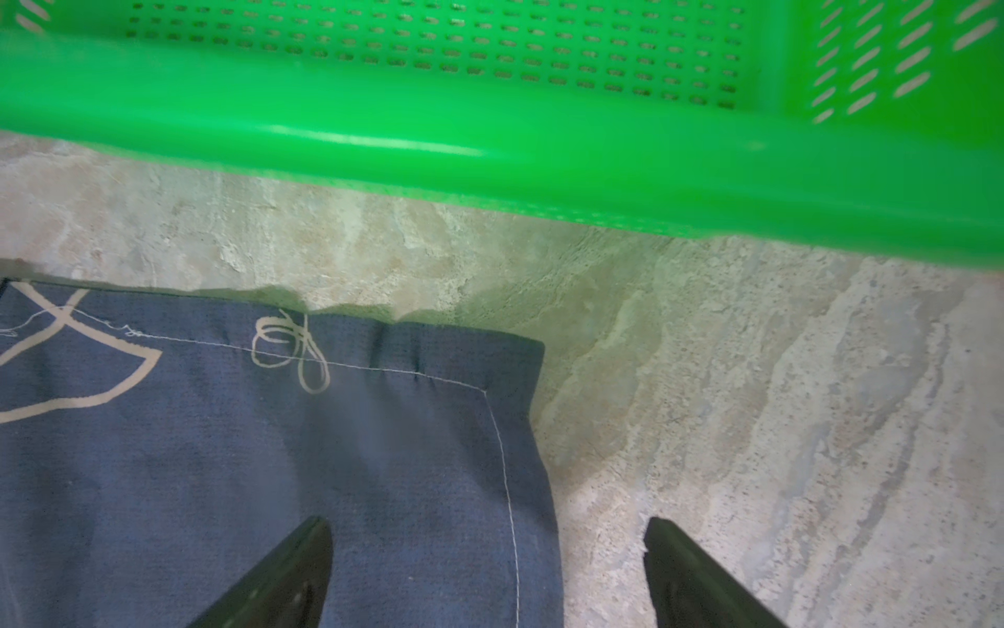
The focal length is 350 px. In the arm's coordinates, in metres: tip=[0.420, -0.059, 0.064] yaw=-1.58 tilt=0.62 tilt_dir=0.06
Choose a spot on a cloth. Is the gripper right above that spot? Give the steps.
Cloth: pixel (196, 422)
Spot straight below the gripper: (497, 482)
Offset right in the image ~ -0.128 m
Offset up in the image ~ 0.021 m
Image right, in the arm's axes = (cos(yaw), sin(yaw)) = (cos(-1.58), sin(-1.58)) = (-0.009, -1.000)
Image up, in the arm's axes = (-sin(yaw), cos(yaw)) = (1.000, -0.009)
Move = offset right * image right + offset up * image up = -0.128 * (-0.009, -1.000) + 0.021 * (1.000, -0.009) = (0.022, 0.128) m
Goal = tip + move = (0.420, -0.059) + (0.022, 0.128) = (0.442, 0.069) m
Distance to move = sqrt(0.022**2 + 0.128**2) = 0.130 m
Lined up (within 0.02 m)? 0.130 >= 0.02, so no
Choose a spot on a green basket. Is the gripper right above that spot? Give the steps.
Green basket: pixel (437, 108)
Spot straight below the gripper: (497, 482)
Offset right in the image ~ -0.006 m
Offset up in the image ~ 0.074 m
Image right, in the arm's axes = (cos(yaw), sin(yaw)) = (cos(-1.58), sin(-1.58)) = (-0.009, -1.000)
Image up, in the arm's axes = (-sin(yaw), cos(yaw)) = (1.000, -0.009)
Move = offset right * image right + offset up * image up = -0.006 * (-0.009, -1.000) + 0.074 * (1.000, -0.009) = (0.074, 0.005) m
Goal = tip + move = (0.420, -0.059) + (0.074, 0.005) = (0.494, -0.054) m
Distance to move = sqrt(0.074**2 + 0.005**2) = 0.074 m
Lined up (within 0.02 m)? 0.074 >= 0.02, so no
